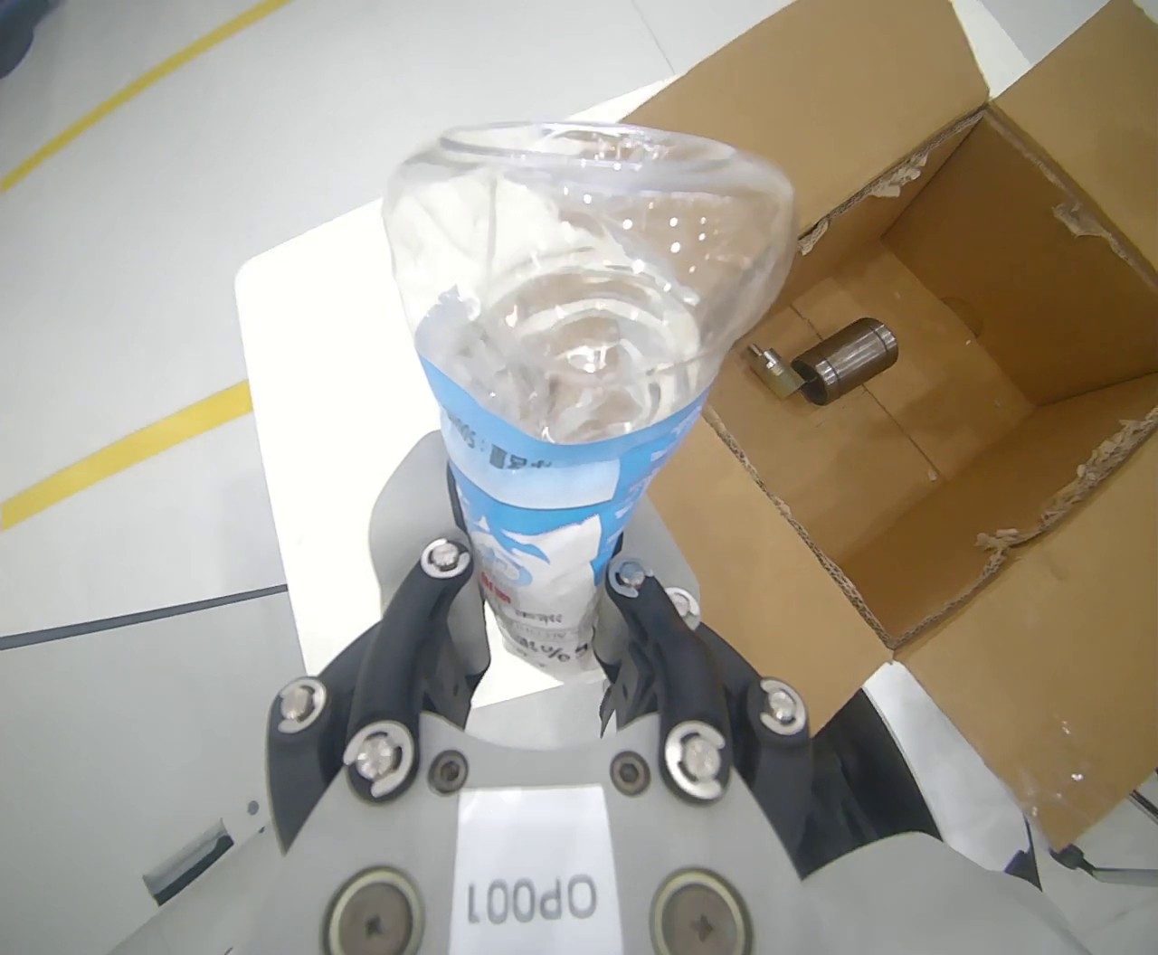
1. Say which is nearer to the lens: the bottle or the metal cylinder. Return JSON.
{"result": "bottle"}
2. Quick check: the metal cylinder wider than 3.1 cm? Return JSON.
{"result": true}
